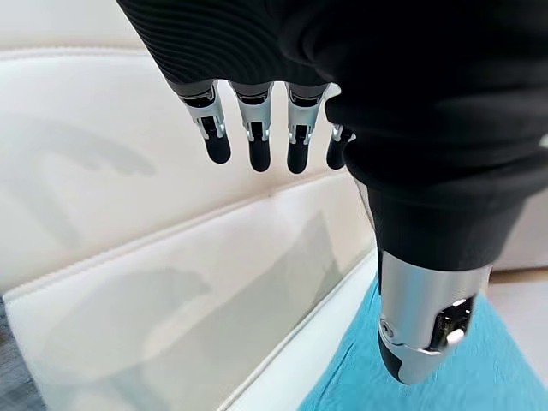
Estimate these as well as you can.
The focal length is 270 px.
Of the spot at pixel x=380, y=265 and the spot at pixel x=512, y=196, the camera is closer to the spot at pixel x=512, y=196.
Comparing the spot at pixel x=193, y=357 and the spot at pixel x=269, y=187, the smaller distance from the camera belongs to the spot at pixel x=193, y=357.
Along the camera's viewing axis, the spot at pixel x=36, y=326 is 21.1 centimetres out.
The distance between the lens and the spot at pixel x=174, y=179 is 28.7 centimetres.
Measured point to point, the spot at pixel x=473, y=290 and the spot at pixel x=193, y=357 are 27.1 centimetres apart.
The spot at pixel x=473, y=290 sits 6.1 centimetres from the camera.
